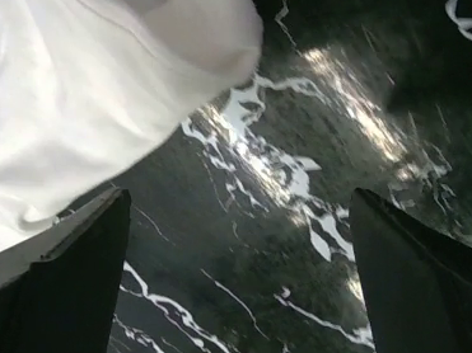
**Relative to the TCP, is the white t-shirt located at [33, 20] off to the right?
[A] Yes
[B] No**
B

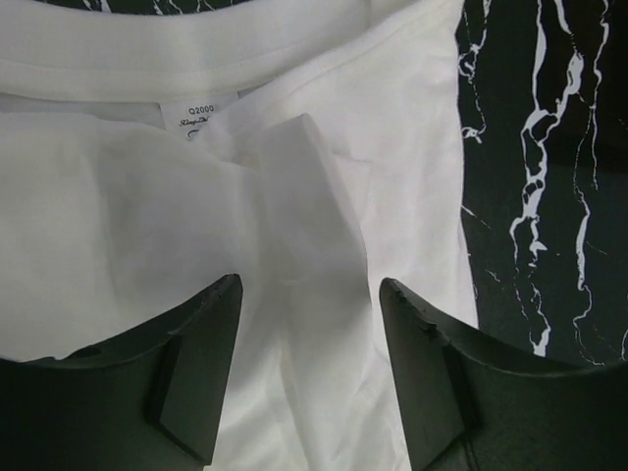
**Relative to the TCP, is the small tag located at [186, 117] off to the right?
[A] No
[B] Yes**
A

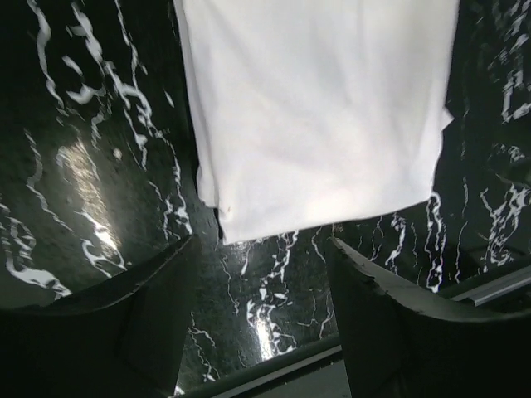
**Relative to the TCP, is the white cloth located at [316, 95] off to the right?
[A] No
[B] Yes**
B

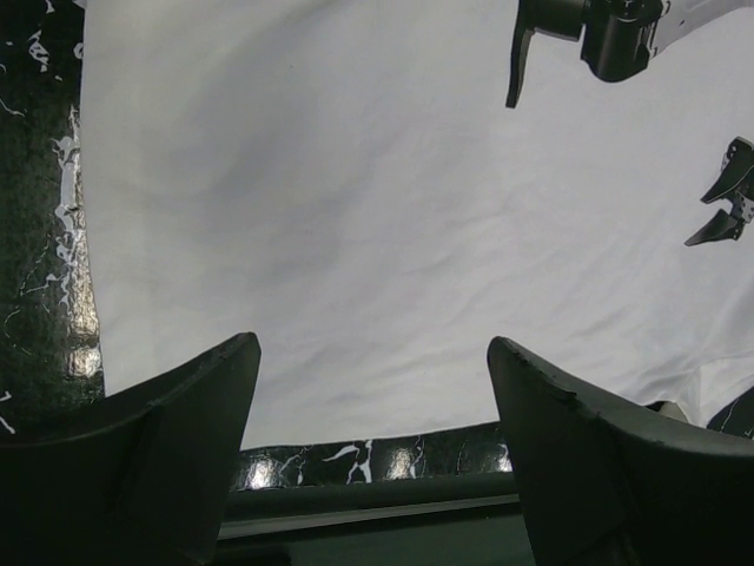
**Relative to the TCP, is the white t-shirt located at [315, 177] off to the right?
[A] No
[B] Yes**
A

